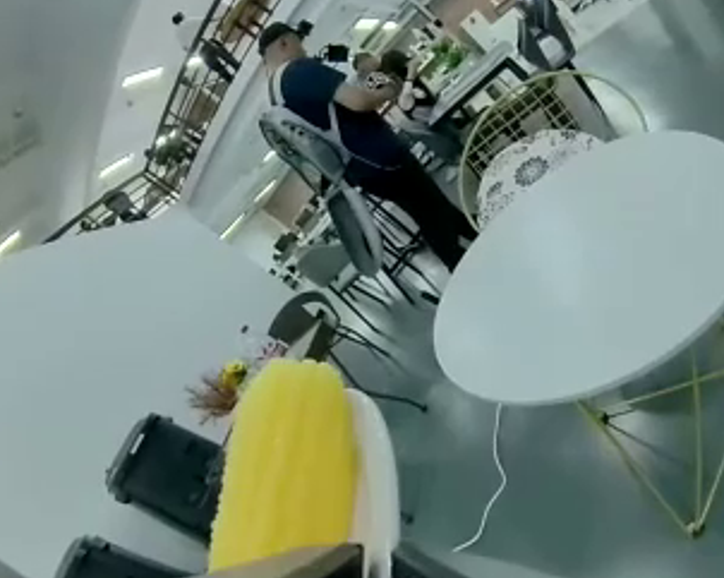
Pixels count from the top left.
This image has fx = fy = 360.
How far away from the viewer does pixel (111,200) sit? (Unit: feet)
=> 17.9
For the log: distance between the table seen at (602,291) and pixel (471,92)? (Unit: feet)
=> 6.5
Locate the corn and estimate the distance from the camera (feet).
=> (284,466), 0.4 feet
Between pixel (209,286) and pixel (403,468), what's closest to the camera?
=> pixel (403,468)
